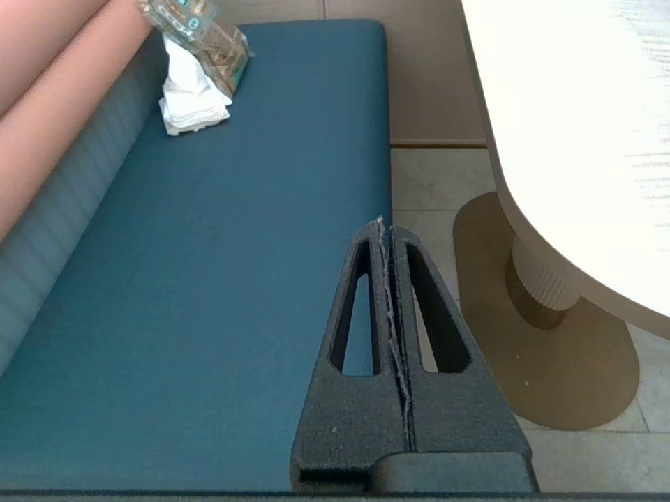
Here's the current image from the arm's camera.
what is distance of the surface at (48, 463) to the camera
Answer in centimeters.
Measured from the camera, the surface at (48, 463) is 54.4 cm away.
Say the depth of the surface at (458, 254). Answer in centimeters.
The estimated depth of the surface at (458, 254) from the camera is 132.9 cm.
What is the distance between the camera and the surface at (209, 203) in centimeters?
The camera depth at the surface at (209, 203) is 83.1 cm.
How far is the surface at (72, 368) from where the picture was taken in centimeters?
The depth of the surface at (72, 368) is 62.4 cm.
